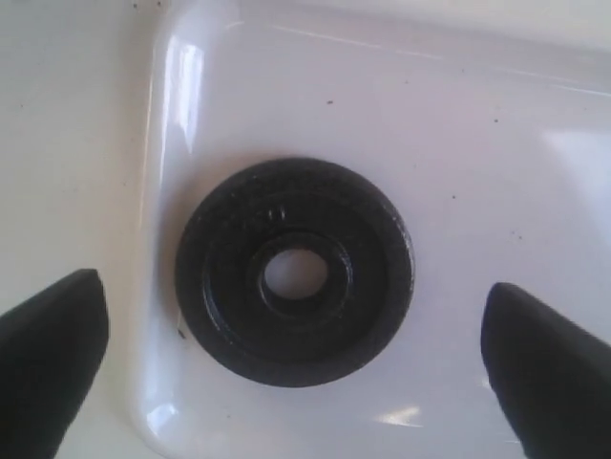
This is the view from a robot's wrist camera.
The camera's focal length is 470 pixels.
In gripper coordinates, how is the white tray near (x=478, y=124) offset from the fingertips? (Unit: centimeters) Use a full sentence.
The fingertips will meet the white tray after a gripper-frame move of 6.9 cm right, 3.8 cm up and 8.0 cm forward.
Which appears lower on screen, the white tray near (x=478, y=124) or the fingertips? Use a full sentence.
In the image, the fingertips appear lower than the white tray near (x=478, y=124).
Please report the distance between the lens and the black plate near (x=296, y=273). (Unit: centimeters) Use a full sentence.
In camera coordinates, the black plate has a depth of 18.7 cm.
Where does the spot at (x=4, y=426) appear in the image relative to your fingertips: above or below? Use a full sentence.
The spot at (x=4, y=426) appears below the fingertips in the image.
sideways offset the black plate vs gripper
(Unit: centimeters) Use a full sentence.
Measured sideways from the fingers, the position of the black plate is 0.2 cm left.
